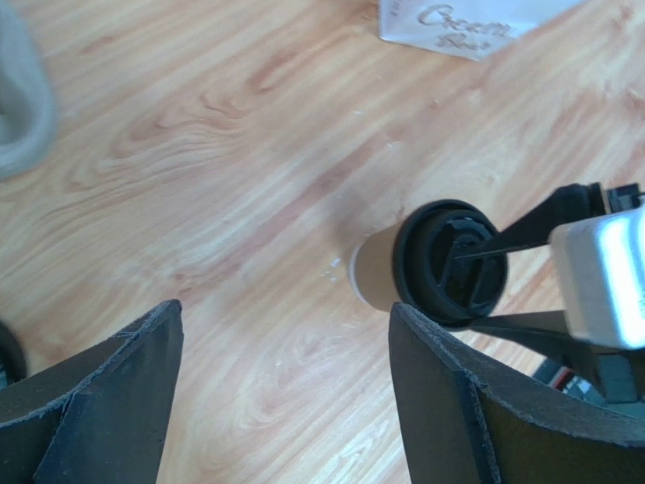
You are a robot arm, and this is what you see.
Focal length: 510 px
The distance from the camera to the takeout coffee near column 371, row 281 is 377 mm.
From the viewpoint of this photo, the point at column 427, row 146 is 463 mm away.
Between the point at column 19, row 395 and the point at column 248, row 164, the one lying at greater depth is the point at column 248, row 164.
In terms of distance to the camera, between the point at column 130, row 28 and the point at column 446, row 179 the larger belongs to the point at column 446, row 179.
A straight line from the point at column 19, row 395 to the takeout coffee near column 371, row 281 would be 313 mm long.
The estimated depth of the point at column 333, row 445 from the camera is 393 mm.
The point at column 353, row 9 lies at roughly 442 mm from the camera.
A string stretched from the point at column 427, row 146 to the point at column 353, row 9 would measure 134 mm.
